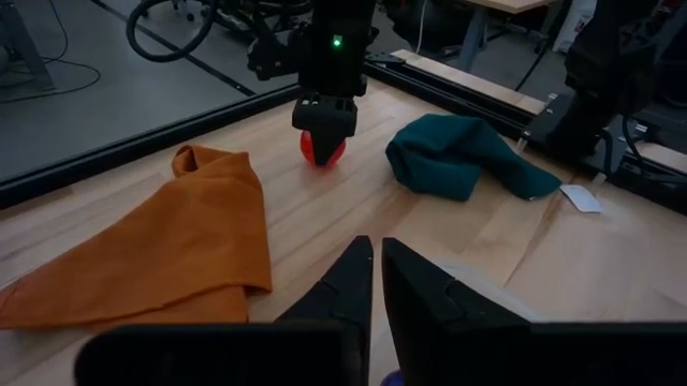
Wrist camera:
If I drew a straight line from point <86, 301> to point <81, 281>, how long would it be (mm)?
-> 18 mm
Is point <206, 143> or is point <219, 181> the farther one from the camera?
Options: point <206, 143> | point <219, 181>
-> point <206, 143>
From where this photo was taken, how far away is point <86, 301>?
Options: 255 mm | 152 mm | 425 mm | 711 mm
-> 255 mm
